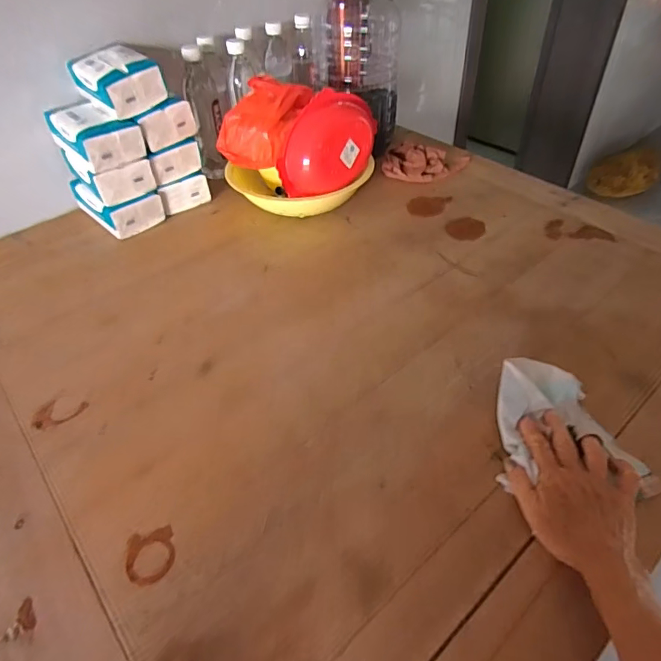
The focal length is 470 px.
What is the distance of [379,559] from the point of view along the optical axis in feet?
1.355

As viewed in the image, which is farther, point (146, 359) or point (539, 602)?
point (146, 359)

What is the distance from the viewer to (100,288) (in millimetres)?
691

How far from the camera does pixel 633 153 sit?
6.915 ft

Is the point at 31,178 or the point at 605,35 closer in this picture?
the point at 31,178

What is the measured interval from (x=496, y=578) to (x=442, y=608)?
53 millimetres

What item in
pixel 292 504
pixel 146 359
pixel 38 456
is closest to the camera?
pixel 292 504

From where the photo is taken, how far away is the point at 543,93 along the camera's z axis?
2144mm

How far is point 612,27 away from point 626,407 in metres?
1.976

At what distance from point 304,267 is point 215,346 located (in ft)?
0.609

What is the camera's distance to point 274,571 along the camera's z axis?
0.407 m

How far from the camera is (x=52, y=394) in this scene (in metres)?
0.550

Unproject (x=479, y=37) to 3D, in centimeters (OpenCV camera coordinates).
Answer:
(42.2, -82.9, 134.3)

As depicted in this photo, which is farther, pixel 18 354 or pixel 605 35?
pixel 605 35

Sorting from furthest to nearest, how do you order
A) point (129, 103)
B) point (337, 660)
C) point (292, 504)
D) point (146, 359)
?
point (129, 103)
point (146, 359)
point (292, 504)
point (337, 660)

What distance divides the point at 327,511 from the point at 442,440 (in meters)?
0.143

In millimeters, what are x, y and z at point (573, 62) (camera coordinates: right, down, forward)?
(1026, -1131, 2005)

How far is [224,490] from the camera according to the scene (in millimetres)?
457

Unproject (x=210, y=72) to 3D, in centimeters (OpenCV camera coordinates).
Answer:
(-21.4, -46.0, 84.7)

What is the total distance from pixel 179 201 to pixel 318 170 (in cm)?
26.6

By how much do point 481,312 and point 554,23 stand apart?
1979 mm

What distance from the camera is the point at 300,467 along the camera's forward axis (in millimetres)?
476

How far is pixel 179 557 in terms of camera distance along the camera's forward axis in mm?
420
